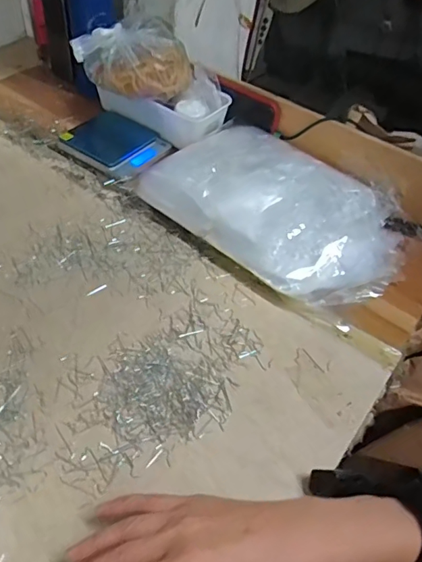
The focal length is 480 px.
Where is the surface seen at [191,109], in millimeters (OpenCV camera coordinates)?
(-26, -227, 640)

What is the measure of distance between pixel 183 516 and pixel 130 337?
0.200m

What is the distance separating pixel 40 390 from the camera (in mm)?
421

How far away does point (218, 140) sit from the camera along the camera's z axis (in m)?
0.633

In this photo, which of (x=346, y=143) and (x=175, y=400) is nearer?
(x=175, y=400)

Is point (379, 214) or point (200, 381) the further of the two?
point (379, 214)

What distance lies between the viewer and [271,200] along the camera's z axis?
0.541 meters

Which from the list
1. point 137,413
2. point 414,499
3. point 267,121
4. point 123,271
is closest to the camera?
point 414,499

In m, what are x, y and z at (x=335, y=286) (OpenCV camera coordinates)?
(0.131, 0.006, 0.511)

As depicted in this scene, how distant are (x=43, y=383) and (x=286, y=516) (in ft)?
0.785

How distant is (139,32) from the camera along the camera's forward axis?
0.615 metres

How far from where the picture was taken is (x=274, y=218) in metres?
0.531

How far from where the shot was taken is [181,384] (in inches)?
17.28

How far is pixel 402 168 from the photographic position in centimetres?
58.2

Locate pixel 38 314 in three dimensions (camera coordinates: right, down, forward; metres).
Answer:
(-0.174, 0.034, 0.476)

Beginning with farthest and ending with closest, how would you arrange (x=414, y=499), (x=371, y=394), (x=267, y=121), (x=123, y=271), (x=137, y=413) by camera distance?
(x=267, y=121) > (x=123, y=271) > (x=371, y=394) > (x=137, y=413) > (x=414, y=499)

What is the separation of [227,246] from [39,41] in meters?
0.506

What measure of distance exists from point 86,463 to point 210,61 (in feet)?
2.108

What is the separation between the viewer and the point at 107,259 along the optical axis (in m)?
0.534

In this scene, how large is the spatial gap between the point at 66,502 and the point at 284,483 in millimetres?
175

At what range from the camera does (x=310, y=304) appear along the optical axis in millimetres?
509

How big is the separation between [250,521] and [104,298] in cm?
27.5

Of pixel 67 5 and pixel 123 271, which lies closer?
pixel 123 271
